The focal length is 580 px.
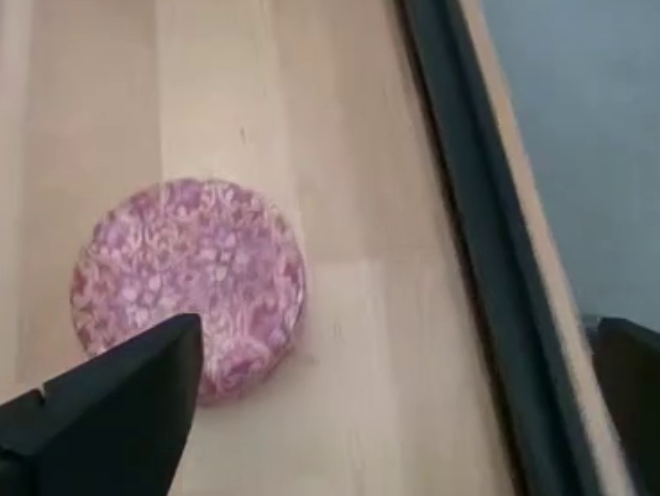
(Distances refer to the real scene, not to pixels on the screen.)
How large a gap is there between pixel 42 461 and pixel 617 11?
153.0 cm

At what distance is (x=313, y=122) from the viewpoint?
225 mm

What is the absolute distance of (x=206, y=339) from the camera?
15.3cm

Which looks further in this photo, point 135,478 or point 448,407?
point 448,407

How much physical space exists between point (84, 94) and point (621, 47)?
1341mm

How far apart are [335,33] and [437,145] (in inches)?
2.60

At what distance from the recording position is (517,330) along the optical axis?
0.18m

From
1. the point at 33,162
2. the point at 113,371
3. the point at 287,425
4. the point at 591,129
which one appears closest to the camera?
the point at 113,371

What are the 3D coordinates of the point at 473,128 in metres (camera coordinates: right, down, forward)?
(0.053, -0.044, 0.211)

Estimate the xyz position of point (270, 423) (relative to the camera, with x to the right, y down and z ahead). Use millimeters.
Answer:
(-18, 55, 183)

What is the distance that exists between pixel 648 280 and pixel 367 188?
105.9 centimetres

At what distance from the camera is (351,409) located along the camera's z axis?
186 millimetres

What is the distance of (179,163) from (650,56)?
1362mm

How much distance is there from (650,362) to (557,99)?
125.1 cm

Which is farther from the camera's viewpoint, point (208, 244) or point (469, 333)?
point (469, 333)

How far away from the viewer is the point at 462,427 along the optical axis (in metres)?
0.19

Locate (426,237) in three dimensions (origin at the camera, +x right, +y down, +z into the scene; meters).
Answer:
(0.035, -0.004, 0.210)

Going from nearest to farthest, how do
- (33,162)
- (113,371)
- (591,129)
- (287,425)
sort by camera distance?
(113,371), (287,425), (33,162), (591,129)

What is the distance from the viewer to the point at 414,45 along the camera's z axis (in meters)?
0.24

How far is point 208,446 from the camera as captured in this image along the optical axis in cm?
18.0

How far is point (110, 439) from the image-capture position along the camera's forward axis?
7.5cm

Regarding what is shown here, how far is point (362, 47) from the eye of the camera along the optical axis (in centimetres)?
24.0

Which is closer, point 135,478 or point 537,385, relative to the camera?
point 135,478
